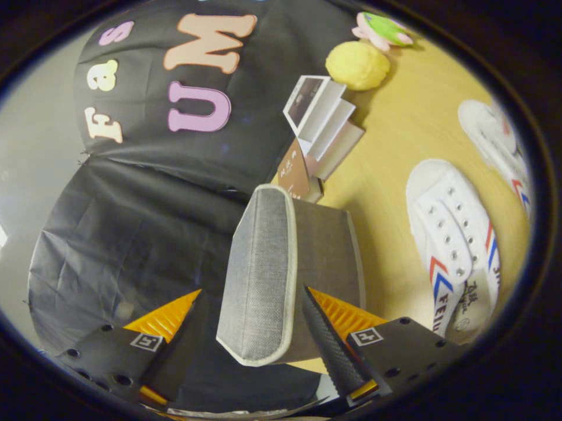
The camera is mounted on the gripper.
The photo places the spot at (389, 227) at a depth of 26 centimeters.
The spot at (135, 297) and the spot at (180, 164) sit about 89 centimeters from each other.
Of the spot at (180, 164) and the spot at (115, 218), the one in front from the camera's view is the spot at (115, 218).
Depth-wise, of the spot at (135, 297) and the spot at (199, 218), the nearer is the spot at (135, 297).
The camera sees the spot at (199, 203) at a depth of 101 centimeters.
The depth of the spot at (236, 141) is 89 centimeters.
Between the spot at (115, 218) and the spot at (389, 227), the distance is 118 centimeters.
